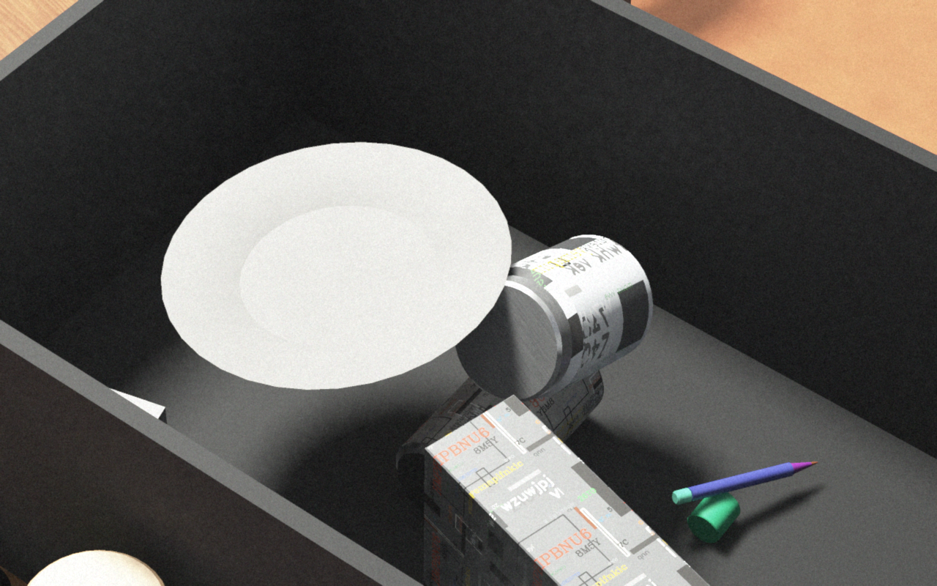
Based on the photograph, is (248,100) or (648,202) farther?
(248,100)

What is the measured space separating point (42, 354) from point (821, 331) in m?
0.48

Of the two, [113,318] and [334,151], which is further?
[113,318]

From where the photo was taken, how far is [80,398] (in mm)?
1189

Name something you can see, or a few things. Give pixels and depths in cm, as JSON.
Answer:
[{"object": "jar", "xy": [559, 319], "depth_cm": 129.7}, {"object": "pen", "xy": [738, 482], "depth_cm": 139.6}]

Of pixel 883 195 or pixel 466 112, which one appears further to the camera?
pixel 466 112

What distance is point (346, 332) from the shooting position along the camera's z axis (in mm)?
1303

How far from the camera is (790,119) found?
1.34 m

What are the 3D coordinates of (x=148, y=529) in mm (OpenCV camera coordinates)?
(-161, 119, 1232)

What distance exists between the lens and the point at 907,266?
53.47 inches

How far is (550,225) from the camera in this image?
153.8 centimetres

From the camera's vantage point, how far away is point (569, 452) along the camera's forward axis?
1250 mm

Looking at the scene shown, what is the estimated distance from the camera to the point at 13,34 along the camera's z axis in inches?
66.18

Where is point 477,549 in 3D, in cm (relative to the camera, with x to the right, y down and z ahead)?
(0.5, 13.2, 125.6)

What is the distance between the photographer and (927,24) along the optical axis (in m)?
2.98

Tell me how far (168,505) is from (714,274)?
41.4 centimetres

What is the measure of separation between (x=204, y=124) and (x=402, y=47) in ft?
0.44

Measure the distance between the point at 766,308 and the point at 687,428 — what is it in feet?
0.28
